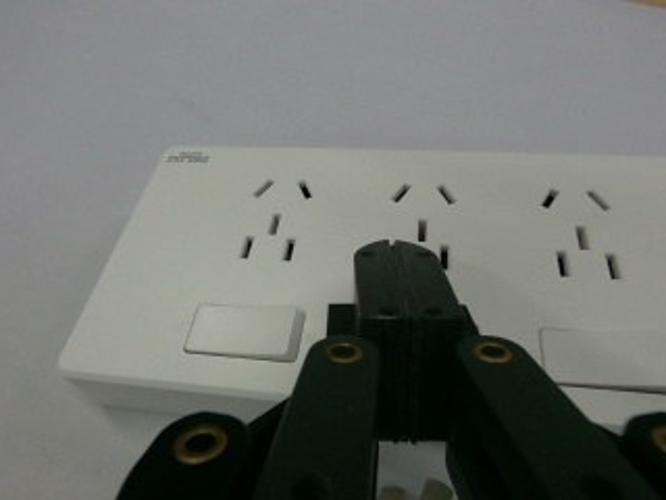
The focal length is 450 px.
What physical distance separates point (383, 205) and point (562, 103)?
11.2cm

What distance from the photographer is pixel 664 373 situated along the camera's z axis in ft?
0.318

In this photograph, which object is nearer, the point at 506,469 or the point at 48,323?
the point at 506,469

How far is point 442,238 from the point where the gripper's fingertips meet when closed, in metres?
0.024

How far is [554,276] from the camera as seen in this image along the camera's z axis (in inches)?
4.54

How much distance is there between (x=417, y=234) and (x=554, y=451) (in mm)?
83

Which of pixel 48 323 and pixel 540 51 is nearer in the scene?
pixel 48 323

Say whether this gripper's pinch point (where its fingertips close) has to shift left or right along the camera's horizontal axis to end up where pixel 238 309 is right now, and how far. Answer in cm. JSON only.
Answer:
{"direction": "left", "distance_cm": 3.9}

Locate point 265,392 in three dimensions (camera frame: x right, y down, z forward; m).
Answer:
(-0.016, 0.034, 0.108)

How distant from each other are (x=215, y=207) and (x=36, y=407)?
8.0cm

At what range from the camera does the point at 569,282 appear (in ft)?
0.373

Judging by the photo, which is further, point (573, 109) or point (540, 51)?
point (540, 51)

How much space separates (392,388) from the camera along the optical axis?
79 mm

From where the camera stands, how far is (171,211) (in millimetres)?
147

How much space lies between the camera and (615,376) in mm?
98

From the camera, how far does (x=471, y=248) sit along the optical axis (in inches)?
4.86

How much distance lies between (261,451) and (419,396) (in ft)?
0.100

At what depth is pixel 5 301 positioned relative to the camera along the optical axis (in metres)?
0.164

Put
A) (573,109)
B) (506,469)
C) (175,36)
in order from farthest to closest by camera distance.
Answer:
(175,36) > (573,109) > (506,469)

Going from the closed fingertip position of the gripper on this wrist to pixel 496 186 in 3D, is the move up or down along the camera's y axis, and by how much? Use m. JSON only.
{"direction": "up", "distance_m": 0.026}

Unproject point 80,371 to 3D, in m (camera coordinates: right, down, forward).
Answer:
(-0.064, 0.031, 0.118)

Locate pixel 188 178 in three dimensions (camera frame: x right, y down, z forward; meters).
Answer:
(-0.049, -0.024, 0.155)

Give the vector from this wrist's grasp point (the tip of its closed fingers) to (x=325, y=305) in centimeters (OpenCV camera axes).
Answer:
(-1.6, 0.8, 0.7)

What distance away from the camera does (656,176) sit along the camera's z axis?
5.13 inches

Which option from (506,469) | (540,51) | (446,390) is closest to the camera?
(506,469)

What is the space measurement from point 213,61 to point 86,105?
67mm

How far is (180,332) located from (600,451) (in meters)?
0.099
